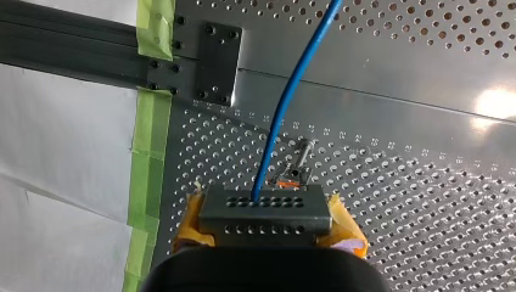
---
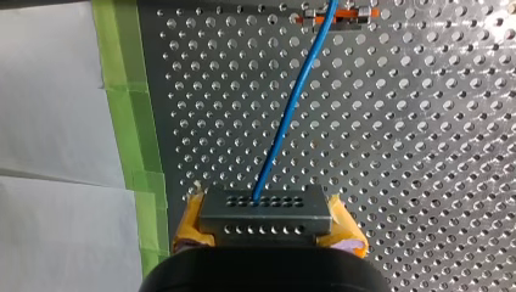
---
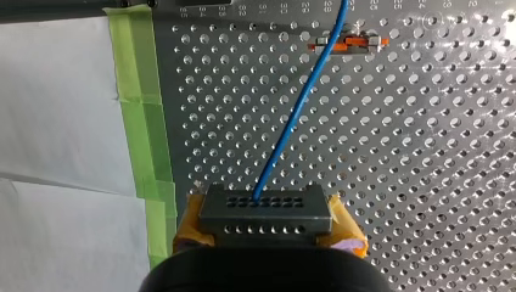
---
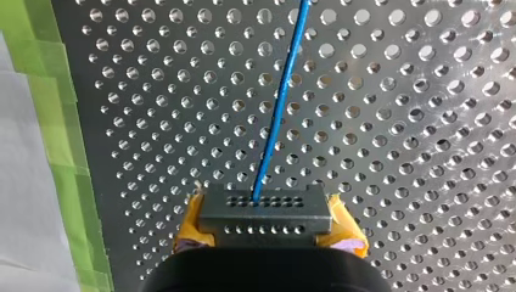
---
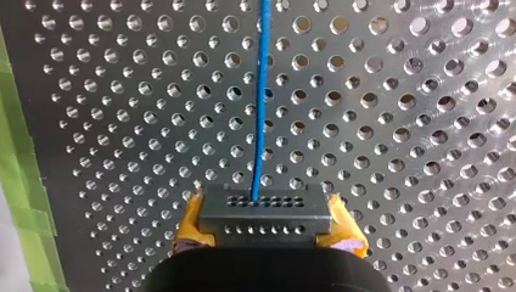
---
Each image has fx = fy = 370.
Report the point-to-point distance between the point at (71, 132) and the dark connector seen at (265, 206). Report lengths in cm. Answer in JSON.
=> {"result_cm": 20.9}
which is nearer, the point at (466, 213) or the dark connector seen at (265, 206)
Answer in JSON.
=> {"result": "dark connector seen at (265, 206)"}
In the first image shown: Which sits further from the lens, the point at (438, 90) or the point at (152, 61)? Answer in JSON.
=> {"result": "point at (152, 61)"}
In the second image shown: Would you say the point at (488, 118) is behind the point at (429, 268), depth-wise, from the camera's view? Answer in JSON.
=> {"result": false}
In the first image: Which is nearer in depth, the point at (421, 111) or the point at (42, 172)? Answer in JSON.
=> {"result": "point at (421, 111)"}
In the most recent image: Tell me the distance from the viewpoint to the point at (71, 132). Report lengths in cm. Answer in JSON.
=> {"result_cm": 26.8}
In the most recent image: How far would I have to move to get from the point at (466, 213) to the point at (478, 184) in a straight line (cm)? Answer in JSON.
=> {"result_cm": 2.1}
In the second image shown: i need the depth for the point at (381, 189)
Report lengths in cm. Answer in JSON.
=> {"result_cm": 37.7}
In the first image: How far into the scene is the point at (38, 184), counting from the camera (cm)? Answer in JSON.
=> {"result_cm": 59.7}
